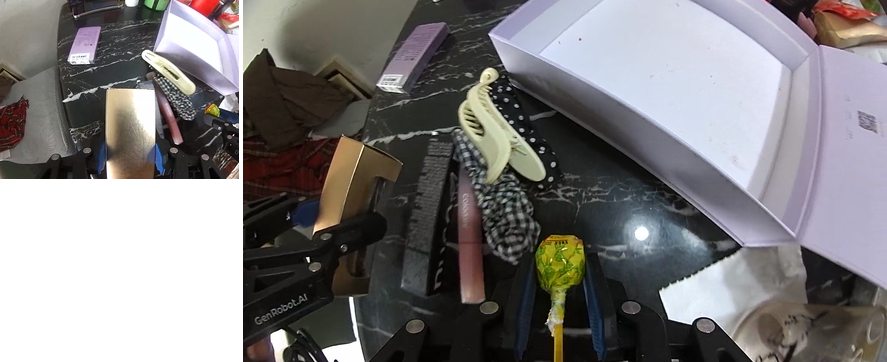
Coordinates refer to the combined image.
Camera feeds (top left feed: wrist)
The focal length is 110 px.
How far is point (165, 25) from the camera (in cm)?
15.4
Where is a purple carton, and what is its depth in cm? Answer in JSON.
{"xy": [85, 48], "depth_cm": 17.0}
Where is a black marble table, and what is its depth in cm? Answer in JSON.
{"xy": [112, 39], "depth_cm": 19.8}
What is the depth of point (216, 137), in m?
0.184
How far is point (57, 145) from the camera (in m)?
0.385
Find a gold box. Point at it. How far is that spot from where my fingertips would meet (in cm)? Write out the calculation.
Where the fingertips would meet: at (128, 129), depth ≈ 13.1 cm
Gold box: at (130, 137), depth ≈ 8.9 cm
Ahead = object depth - fingertip depth = 8.9 - 13.1 = -4.2 cm
Right of the fingertips ≈ 0.2 cm
Down from the fingertips ≈ -0.4 cm
Total distance = √(ahead² + right² + down²) = √((-4.2)² + 0.2² + (-0.4)²) = 4.2 cm
